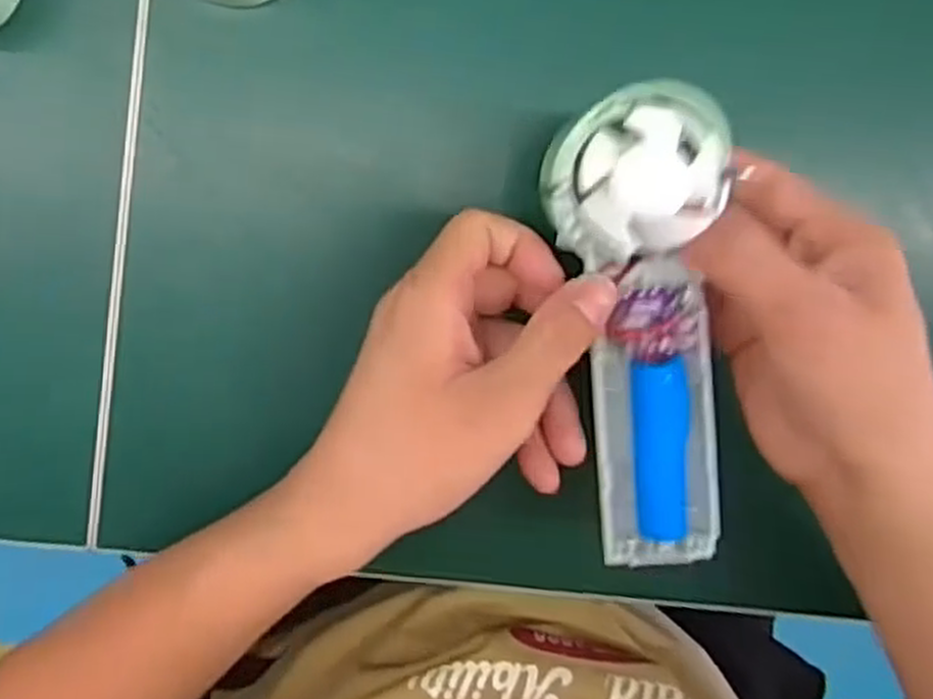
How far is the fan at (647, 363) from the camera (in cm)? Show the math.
Opposite edges: (638, 81), (638, 566)
Real span: about 17.6 cm
Span in the image = 566 - 81 = 485 px
Focal length: about 810 px
Distance = focal length * real span / span in the image = 810 * 17.6 / 485 = 29.4 cm
